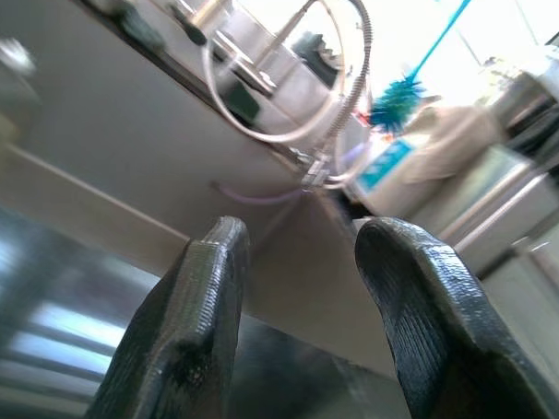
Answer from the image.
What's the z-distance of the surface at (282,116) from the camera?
0.635 meters.
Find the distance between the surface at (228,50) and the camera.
0.517 meters.
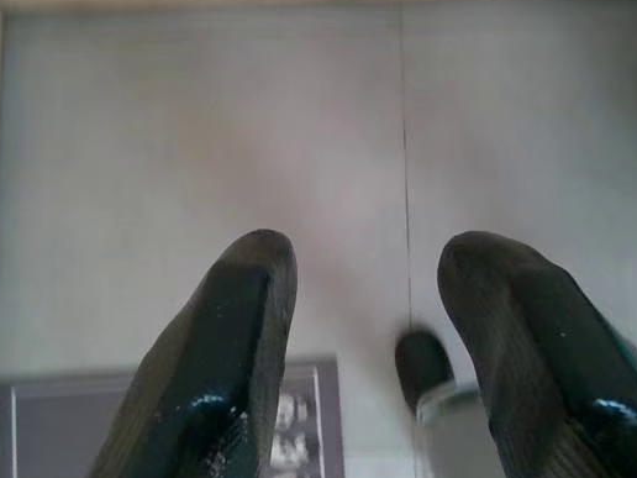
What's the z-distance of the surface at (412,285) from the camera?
0.652 meters.
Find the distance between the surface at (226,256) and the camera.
0.082 meters.
